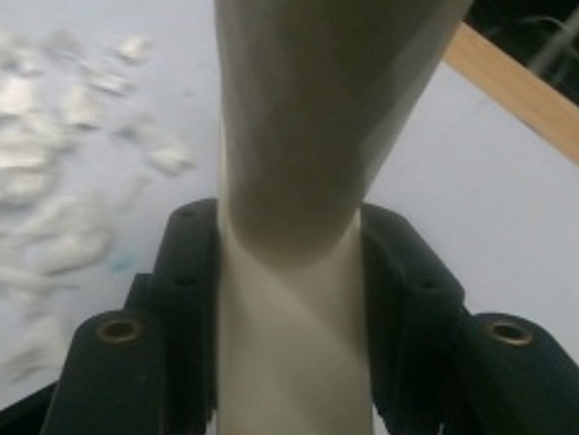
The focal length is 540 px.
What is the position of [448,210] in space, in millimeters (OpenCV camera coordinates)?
(85, -4, 300)

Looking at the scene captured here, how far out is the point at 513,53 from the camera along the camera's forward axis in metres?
1.593

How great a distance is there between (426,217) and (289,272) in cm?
20.8

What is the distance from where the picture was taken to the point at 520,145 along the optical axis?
35.3 cm

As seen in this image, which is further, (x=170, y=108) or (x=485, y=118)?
(x=485, y=118)

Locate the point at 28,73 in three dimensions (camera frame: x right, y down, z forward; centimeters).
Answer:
(-13.1, -7.2, 26.1)

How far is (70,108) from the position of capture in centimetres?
25.7

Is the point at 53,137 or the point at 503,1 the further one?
the point at 503,1

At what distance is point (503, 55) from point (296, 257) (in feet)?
1.305

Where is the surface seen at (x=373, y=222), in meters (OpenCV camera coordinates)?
(0.016, 0.001, 0.103)

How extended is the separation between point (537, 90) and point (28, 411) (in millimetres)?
434

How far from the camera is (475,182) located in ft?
1.049

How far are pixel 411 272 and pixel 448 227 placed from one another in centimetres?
21.8

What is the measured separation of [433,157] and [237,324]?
25.4 centimetres

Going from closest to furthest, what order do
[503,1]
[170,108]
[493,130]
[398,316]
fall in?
[398,316], [170,108], [493,130], [503,1]

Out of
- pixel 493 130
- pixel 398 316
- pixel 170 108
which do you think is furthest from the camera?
pixel 493 130

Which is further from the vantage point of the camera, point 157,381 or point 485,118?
point 485,118

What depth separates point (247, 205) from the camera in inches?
3.58

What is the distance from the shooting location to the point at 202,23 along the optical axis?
0.327 metres

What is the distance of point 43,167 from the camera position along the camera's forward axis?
0.766 ft

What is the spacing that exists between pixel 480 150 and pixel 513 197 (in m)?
0.035

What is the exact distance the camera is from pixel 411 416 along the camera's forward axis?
84mm

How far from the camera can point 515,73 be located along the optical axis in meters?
0.425
